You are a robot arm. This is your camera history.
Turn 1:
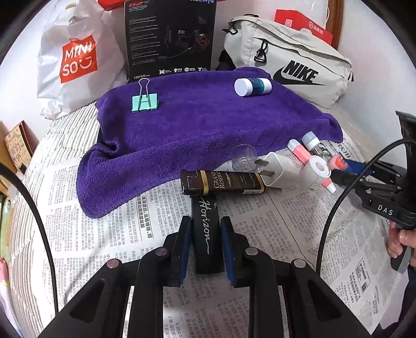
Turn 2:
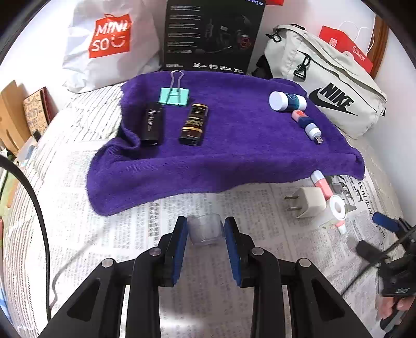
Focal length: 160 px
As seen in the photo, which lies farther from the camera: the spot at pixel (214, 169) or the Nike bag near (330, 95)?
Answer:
The Nike bag near (330, 95).
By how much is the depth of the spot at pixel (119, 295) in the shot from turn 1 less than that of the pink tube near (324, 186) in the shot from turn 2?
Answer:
10.7 centimetres.
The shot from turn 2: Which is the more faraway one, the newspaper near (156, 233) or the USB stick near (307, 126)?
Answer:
The USB stick.
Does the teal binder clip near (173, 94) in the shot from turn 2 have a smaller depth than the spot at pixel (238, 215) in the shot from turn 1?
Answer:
No.
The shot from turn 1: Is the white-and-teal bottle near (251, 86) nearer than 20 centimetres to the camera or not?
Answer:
No.
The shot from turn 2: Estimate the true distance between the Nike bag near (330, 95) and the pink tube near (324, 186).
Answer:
26.2 centimetres.
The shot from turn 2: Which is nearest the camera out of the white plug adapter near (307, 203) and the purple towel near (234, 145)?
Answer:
The white plug adapter.
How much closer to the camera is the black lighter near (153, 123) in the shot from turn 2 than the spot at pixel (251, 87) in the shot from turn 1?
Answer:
7.5 centimetres.
